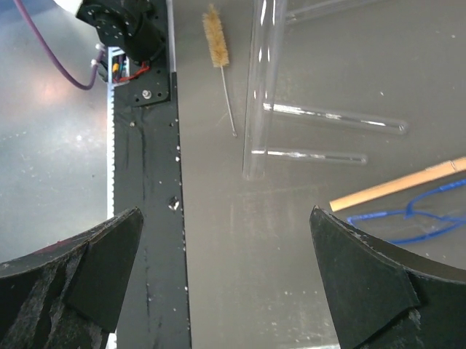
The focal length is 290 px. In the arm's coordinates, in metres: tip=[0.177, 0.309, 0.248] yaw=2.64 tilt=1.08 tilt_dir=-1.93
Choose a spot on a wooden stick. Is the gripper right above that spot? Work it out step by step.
Wooden stick: at (453, 166)
Spot straight below the gripper: (274, 225)
Error right in the picture ≈ 0.204 m
Error up in the picture ≈ 0.061 m
Picture right, in the arm's axes = (cos(yaw), sin(yaw)) = (cos(2.64), sin(2.64)) = (-0.877, 0.481)
Picture up, in the arm's axes = (-sin(yaw), cos(yaw)) = (-0.481, -0.877)
Move = error right * picture right + error up * picture up = 0.204 * (-0.877, 0.481) + 0.061 * (-0.481, -0.877) = (-0.208, 0.045) m
Goal = tip + move = (0.177, 0.309) + (-0.208, 0.045) = (-0.031, 0.354) m
Length of the move = sqrt((-0.208)^2 + 0.045^2) = 0.213 m
Lined up (within 0.02 m)? 0.213 >= 0.02, so no
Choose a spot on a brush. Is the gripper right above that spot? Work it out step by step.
Brush: at (212, 25)
Spot straight below the gripper: (274, 225)
Error right in the picture ≈ -0.081 m
Error up in the picture ≈ 0.297 m
Picture right, in the arm's axes = (cos(yaw), sin(yaw)) = (cos(2.64), sin(2.64)) = (-0.877, 0.481)
Picture up, in the arm's axes = (-sin(yaw), cos(yaw)) = (-0.481, -0.877)
Move = error right * picture right + error up * picture up = -0.081 * (-0.877, 0.481) + 0.297 * (-0.481, -0.877) = (-0.072, -0.299) m
Goal = tip + move = (0.177, 0.309) + (-0.072, -0.299) = (0.105, 0.010) m
Length of the move = sqrt((-0.072)^2 + (-0.299)^2) = 0.308 m
Lined up (within 0.02 m)? 0.308 >= 0.02, so no
